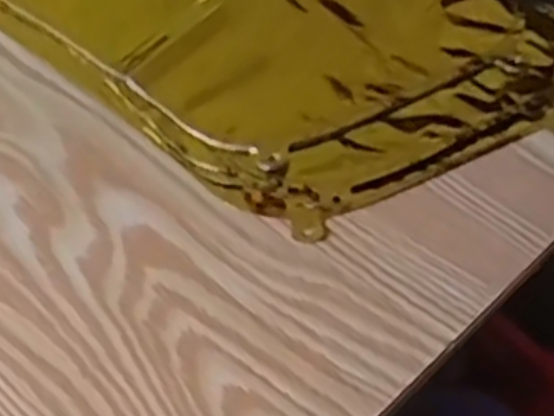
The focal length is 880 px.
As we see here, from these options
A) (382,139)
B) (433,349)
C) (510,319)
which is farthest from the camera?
(510,319)

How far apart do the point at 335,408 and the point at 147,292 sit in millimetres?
98

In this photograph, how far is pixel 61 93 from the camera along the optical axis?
0.478 m

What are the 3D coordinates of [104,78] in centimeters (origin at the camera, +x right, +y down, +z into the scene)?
(-9.7, -7.3, 48.7)

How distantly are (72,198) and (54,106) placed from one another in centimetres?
6.9

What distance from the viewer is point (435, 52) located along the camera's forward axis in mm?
522

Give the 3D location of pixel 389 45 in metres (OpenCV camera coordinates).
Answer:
(0.066, -0.096, 0.536)

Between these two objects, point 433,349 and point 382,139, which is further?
point 382,139

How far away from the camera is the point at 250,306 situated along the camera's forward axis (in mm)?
396

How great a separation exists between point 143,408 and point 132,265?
7.4cm

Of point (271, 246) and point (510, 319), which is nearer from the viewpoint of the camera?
point (271, 246)

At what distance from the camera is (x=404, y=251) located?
0.423 meters

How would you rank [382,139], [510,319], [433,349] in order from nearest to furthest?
1. [433,349]
2. [382,139]
3. [510,319]

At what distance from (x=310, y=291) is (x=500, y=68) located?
7.42 inches

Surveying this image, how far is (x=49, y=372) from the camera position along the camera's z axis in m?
0.367

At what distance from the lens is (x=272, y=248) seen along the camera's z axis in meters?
0.420

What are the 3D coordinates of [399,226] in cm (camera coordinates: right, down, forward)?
(5.8, 0.9, 43.4)

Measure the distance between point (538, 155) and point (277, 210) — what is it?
0.458 feet

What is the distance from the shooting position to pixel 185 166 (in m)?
0.450

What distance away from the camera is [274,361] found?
0.378 metres

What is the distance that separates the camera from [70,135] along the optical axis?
1.507ft

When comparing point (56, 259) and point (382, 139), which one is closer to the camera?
point (56, 259)

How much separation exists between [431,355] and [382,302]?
0.032 meters
